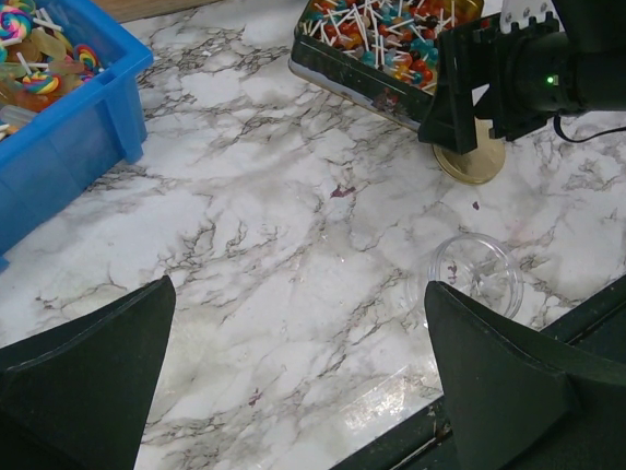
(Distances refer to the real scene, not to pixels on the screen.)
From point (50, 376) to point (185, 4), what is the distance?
1.498ft

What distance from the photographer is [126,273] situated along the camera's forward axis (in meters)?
0.351

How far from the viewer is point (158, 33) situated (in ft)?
1.415

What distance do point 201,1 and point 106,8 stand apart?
0.094m

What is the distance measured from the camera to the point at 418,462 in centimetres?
35.5

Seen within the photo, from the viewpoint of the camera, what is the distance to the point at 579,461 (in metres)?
0.065

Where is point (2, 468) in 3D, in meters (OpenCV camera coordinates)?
(-0.051, 0.039, 0.071)

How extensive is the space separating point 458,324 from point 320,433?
0.269m

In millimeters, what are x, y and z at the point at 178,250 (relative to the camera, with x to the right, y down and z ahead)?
(-115, 14, 367)

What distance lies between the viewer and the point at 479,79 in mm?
340

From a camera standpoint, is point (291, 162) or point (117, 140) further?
point (291, 162)

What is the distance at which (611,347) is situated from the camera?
0.429m

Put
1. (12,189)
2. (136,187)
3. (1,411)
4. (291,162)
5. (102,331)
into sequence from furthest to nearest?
(291,162)
(136,187)
(12,189)
(102,331)
(1,411)

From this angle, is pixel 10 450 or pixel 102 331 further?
pixel 102 331

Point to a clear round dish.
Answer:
(477,275)

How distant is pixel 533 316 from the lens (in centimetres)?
42.2

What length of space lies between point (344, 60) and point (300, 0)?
13.2 centimetres

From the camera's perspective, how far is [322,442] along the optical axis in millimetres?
343
